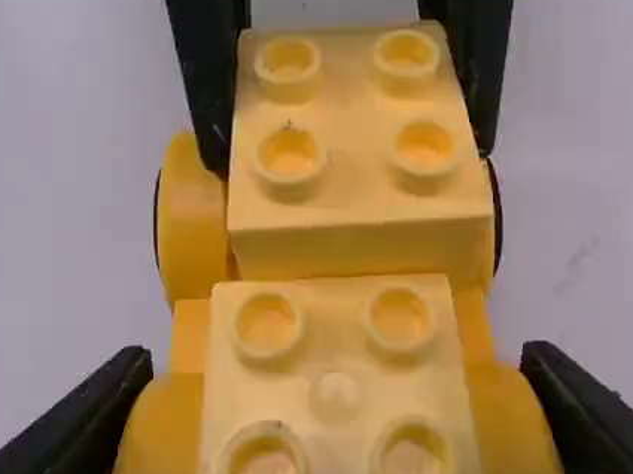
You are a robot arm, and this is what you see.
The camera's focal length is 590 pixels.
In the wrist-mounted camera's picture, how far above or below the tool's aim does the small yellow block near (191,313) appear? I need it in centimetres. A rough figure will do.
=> 1 cm up
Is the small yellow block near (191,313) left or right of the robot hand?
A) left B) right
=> A) left
